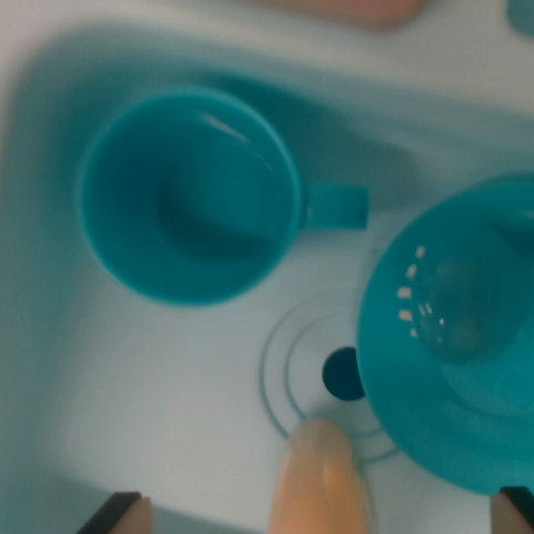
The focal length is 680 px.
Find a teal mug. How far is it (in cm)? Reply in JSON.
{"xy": [197, 201], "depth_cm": 22.0}
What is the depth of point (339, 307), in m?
0.23
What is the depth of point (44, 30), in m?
0.16
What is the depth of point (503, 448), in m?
0.21
